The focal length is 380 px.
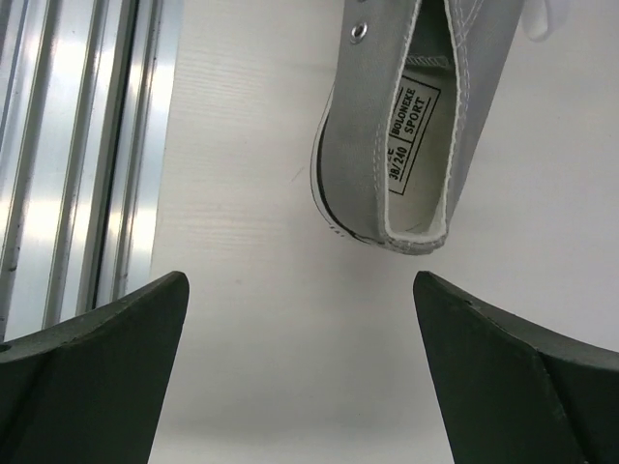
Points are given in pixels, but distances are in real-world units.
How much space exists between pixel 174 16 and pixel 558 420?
32.5 centimetres

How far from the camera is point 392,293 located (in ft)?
0.89

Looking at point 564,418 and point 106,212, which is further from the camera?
point 106,212

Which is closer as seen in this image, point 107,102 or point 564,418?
point 564,418

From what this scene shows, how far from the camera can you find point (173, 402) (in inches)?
9.47

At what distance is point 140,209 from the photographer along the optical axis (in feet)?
0.85

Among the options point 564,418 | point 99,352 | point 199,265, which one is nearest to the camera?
point 564,418

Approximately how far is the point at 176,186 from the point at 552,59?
332 mm

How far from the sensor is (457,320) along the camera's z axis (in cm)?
10.9

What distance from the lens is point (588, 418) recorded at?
0.06 m

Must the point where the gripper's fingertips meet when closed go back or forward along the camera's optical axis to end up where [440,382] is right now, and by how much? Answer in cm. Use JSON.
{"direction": "back", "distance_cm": 2.7}

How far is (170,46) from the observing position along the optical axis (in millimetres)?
276

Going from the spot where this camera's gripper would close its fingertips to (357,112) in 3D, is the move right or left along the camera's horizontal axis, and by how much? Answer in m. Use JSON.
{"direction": "right", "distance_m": 0.020}

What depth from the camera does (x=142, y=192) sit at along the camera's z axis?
0.850 feet

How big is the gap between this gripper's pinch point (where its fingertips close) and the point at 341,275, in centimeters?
12.3

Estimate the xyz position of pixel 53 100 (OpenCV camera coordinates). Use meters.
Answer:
(-0.175, -0.092, 0.256)

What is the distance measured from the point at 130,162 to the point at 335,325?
0.18 meters

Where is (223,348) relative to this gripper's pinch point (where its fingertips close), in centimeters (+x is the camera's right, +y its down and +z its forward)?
(-5.3, 5.5, 10.1)

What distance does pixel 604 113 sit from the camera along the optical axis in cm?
32.5

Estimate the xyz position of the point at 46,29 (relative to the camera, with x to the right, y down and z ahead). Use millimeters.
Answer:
(-183, -144, 262)

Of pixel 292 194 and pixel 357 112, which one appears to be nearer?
pixel 357 112

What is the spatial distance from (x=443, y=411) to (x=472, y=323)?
4.0 cm

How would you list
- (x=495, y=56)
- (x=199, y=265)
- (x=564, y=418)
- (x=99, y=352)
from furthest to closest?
(x=199, y=265) → (x=495, y=56) → (x=99, y=352) → (x=564, y=418)

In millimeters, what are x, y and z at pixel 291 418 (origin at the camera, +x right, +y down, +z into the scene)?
(-12, 121, 250)

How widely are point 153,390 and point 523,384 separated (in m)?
0.10

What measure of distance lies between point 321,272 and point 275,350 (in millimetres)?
62

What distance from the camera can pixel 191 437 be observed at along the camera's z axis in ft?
0.79
